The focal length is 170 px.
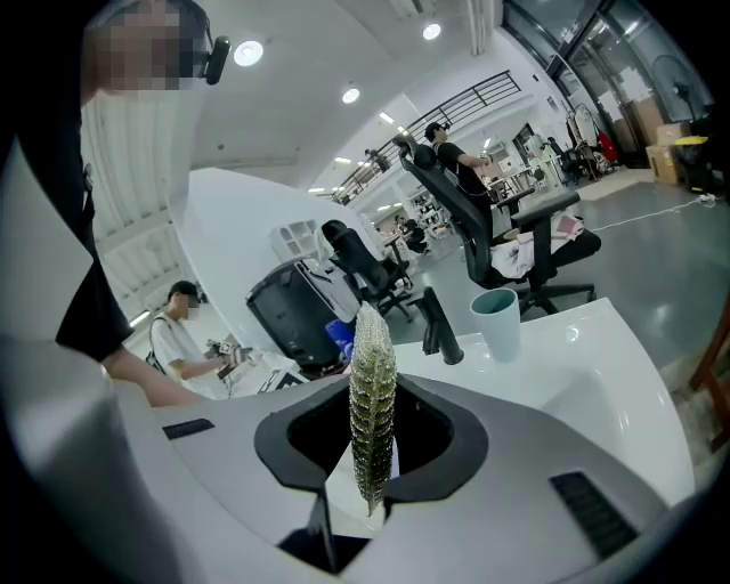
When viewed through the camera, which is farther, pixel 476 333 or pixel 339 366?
pixel 339 366

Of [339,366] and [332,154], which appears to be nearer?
[339,366]

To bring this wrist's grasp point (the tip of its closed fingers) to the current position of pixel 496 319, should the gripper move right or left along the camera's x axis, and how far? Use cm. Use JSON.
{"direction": "right", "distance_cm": 19.5}

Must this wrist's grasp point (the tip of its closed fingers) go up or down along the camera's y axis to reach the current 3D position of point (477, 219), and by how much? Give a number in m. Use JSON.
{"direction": "up", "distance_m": 0.328}

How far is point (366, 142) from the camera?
4.904 metres

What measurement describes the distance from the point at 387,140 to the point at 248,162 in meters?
4.598

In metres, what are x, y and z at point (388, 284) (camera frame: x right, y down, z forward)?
(0.131, -0.047, 1.531)

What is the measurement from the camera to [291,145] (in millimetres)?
4281

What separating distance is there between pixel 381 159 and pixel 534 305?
6176 millimetres

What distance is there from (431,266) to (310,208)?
8.924 feet

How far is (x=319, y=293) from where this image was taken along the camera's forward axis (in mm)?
1528

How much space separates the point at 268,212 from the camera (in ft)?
8.413

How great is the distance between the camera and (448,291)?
1.681m

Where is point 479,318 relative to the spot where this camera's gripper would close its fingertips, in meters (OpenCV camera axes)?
(0.178, -0.006, 0.146)

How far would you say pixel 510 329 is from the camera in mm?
230

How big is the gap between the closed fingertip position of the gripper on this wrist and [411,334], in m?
1.362

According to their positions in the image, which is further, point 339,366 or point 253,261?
point 253,261

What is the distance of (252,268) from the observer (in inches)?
81.12

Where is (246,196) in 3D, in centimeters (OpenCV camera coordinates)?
(-213.8, -157.3, 231.7)

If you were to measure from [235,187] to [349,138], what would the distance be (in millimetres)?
4587

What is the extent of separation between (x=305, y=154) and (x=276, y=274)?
19.304 ft

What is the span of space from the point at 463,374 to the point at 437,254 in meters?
2.980

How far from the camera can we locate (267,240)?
242.5cm

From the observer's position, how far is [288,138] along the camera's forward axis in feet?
12.783

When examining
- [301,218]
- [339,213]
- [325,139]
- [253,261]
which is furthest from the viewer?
[325,139]

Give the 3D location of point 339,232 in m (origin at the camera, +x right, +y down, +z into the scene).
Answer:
(-0.286, -0.481, 1.380)

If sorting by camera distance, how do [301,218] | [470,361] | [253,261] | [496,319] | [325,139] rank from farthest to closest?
[325,139]
[301,218]
[253,261]
[470,361]
[496,319]
